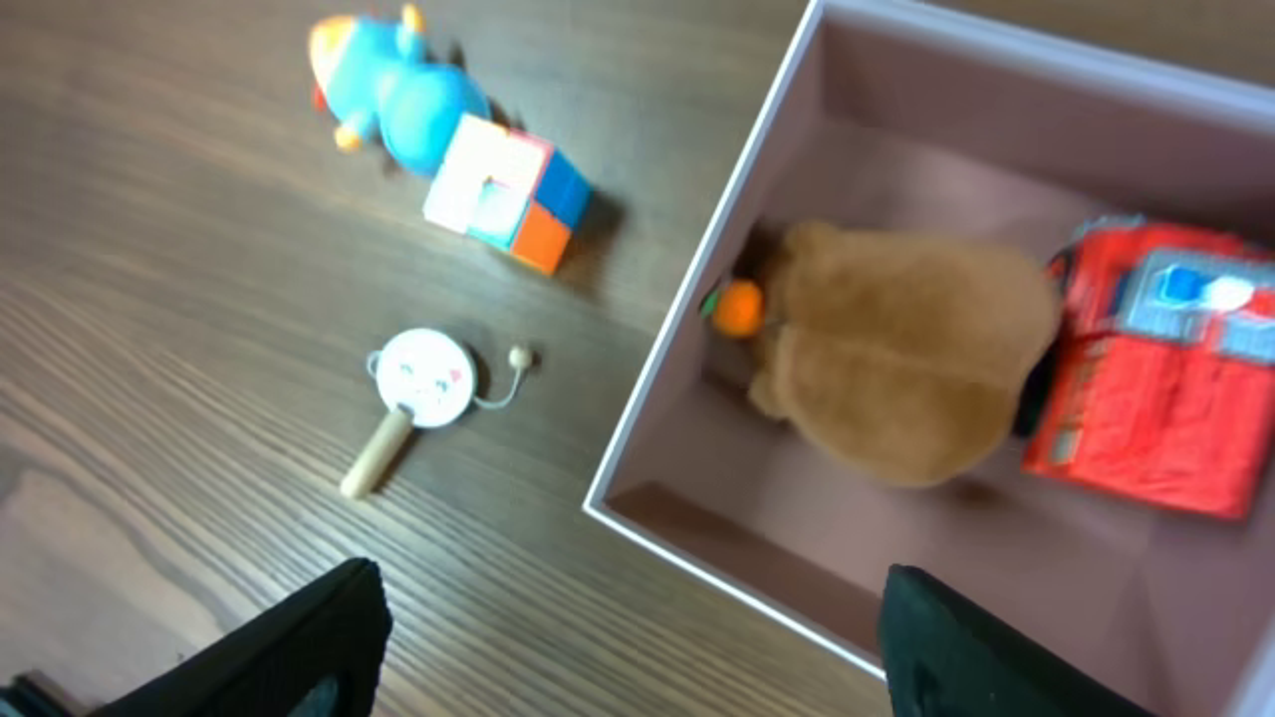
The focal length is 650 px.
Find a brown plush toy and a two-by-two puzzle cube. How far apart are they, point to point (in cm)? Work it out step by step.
Brown plush toy: at (905, 329), depth ≈ 20.1 cm
Two-by-two puzzle cube: at (507, 198), depth ≈ 28.2 cm
Offset across the image ≈ 15.2 cm
Depth offset = 28.2 - 20.1 = 8.1 cm
Distance = √(offset across the image² + depth offset²) = √(15.2² + 8.1²) = 17.2 cm
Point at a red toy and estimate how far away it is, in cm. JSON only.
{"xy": [1152, 431], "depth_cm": 19.4}
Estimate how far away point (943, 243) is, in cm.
21.3
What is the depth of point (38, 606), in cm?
40.8
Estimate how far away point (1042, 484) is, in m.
0.260
